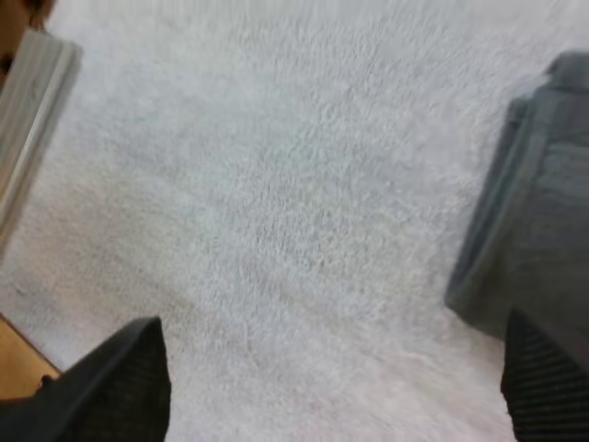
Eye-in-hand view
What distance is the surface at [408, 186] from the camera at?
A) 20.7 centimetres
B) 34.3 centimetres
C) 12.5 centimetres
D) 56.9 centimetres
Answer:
B
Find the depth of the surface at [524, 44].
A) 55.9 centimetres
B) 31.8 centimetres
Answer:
B
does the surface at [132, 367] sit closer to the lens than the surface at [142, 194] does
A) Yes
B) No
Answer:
A
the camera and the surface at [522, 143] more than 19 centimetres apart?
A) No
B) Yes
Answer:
B
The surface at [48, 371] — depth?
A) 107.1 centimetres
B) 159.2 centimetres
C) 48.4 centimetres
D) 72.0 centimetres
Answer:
C
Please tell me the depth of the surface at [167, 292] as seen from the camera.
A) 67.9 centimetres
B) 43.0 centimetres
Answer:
B
